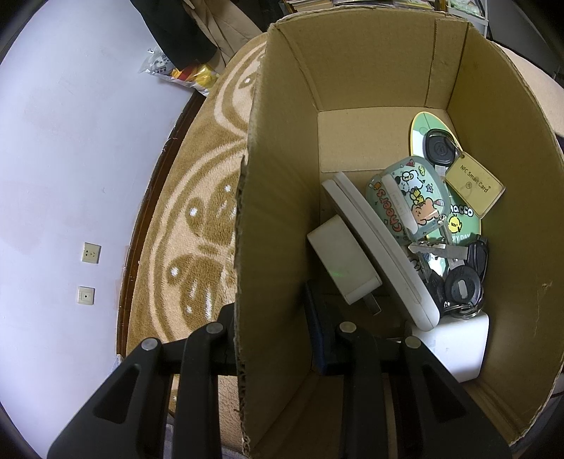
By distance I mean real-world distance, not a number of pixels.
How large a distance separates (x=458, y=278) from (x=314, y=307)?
10.4cm

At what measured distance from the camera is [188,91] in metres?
0.93

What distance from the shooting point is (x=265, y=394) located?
7.8cm

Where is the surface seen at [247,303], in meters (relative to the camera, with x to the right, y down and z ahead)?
(-0.011, 0.025, 0.072)

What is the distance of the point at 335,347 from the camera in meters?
0.07

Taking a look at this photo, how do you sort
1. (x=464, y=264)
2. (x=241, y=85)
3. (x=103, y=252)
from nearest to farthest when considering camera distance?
(x=464, y=264), (x=241, y=85), (x=103, y=252)

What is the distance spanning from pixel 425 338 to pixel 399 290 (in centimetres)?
4.6

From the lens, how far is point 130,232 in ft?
2.85

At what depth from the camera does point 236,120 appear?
25.9cm

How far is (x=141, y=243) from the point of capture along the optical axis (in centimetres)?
90.7

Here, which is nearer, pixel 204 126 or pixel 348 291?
pixel 348 291

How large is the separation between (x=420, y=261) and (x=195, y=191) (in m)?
0.25

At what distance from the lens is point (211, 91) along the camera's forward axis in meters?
0.33

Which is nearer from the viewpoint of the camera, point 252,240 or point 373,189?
point 252,240

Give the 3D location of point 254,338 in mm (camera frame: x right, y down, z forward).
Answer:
(-9, 40, 74)

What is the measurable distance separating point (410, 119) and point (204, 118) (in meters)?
0.29

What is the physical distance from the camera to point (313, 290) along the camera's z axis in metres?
0.11

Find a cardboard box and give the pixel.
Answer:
[520, 176]
